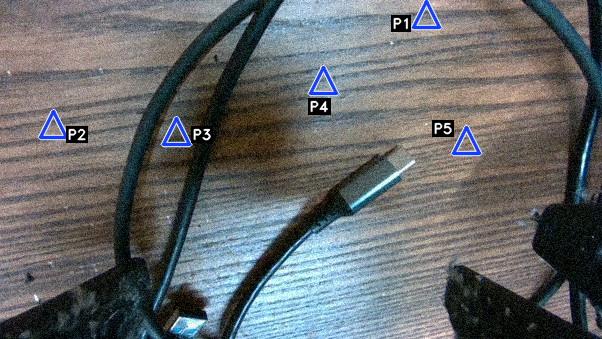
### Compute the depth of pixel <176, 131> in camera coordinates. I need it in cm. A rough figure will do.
10

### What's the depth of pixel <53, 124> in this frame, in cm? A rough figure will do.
9

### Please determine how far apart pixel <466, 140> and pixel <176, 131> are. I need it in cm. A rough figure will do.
10

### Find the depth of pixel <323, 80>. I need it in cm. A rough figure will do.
10

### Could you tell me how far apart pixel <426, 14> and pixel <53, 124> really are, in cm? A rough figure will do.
12

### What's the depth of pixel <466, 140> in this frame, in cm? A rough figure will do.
12

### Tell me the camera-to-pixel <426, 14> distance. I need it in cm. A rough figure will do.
10

